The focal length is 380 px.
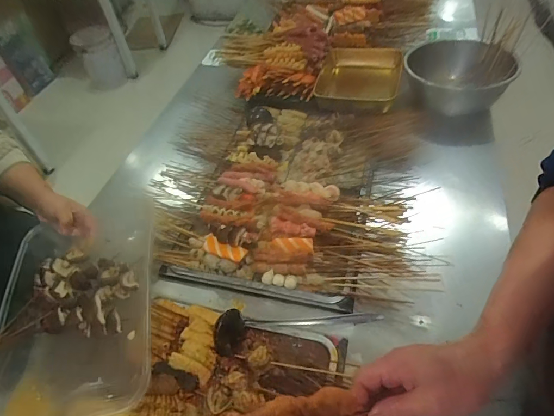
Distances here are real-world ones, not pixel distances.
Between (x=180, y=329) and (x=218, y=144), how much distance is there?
0.53 m

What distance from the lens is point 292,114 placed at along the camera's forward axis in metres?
1.08

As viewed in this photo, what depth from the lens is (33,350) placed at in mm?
603

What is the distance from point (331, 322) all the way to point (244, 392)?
20.6 centimetres

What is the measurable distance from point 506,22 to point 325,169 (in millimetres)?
670

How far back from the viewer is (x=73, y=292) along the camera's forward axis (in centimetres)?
63.0

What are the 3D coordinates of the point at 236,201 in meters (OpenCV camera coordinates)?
(-0.088, -0.015, 0.823)

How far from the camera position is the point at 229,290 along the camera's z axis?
77.3 centimetres

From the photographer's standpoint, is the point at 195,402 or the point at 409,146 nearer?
the point at 195,402

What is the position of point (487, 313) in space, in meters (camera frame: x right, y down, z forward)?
(0.211, 0.106, 0.377)

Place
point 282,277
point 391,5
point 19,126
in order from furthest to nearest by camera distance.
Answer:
point 19,126
point 391,5
point 282,277

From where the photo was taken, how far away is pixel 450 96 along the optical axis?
1.04 meters

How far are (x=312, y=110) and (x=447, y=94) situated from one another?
0.37 m

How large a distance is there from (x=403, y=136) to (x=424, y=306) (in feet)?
1.51

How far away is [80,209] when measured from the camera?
724 millimetres

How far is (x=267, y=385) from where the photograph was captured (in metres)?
0.63

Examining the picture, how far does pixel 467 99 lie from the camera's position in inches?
40.14

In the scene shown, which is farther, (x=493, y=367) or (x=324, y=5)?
(x=324, y=5)

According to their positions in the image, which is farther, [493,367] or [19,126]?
[19,126]

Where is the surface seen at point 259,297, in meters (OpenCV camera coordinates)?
(-0.036, 0.180, 0.759)

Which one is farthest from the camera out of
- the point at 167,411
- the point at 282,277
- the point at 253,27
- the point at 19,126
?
the point at 19,126

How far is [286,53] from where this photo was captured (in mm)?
1143

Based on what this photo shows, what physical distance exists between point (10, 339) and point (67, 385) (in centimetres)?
11.6
